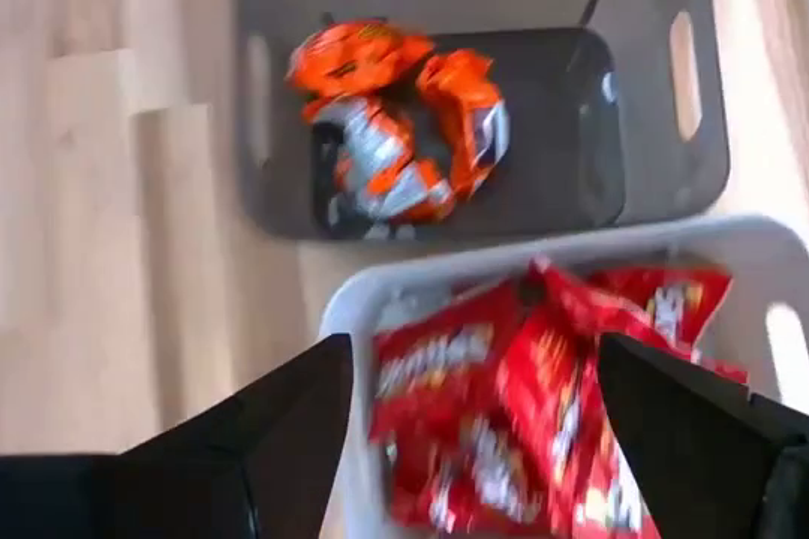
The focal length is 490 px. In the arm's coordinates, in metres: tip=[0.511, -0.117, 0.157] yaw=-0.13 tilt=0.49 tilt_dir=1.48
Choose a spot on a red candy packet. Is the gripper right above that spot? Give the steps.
Red candy packet: at (438, 354)
Going straight down, the gripper lands at: (465, 343)
Gap right in the picture ≈ -0.013 m
Gap up in the picture ≈ -0.005 m
Picture right, in the arm's axes = (cos(yaw), sin(yaw)) = (cos(-0.13), sin(-0.13)) = (0.992, -0.130)
Picture up, in the arm's axes = (-sin(yaw), cos(yaw)) = (0.130, 0.992)
Move = gap right × picture right + gap up × picture up = -0.013 × (0.992, -0.130) + (-0.005) × (0.130, 0.992) = (-0.014, -0.003) m
New position = tip + move = (0.511, -0.117) + (-0.014, -0.003) = (0.497, -0.120) m
Distance to move = √((-0.014)² + (-0.003)²) = 0.014 m
Lined up (within 0.02 m)? 0.014 < 0.02, so yes
